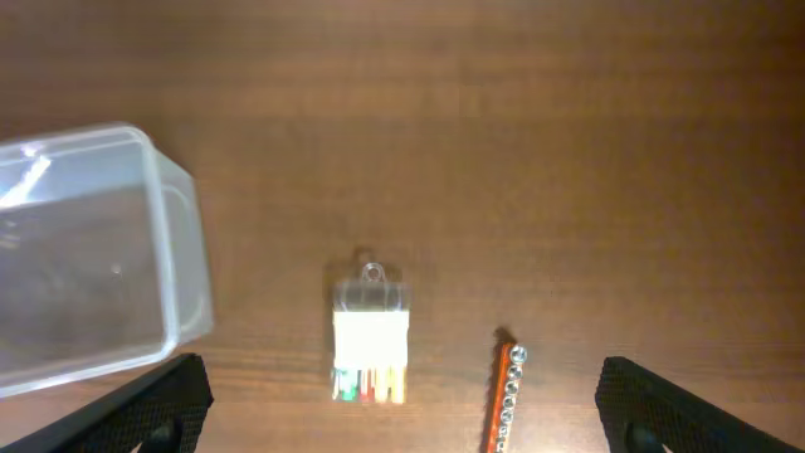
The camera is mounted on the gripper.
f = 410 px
### Sideways move to line up with the container seen at (105, 277), please. Answer in a sentence.
Measured sideways from the fingers, the position of the container seen at (105, 277) is 29.3 cm left.

### How deep is the container seen at (105, 277) relative to the fingertips, in the gripper's pointing direction? Answer in a sentence.
The axial distance from the jaws to the container seen at (105, 277) is 26.8 cm.

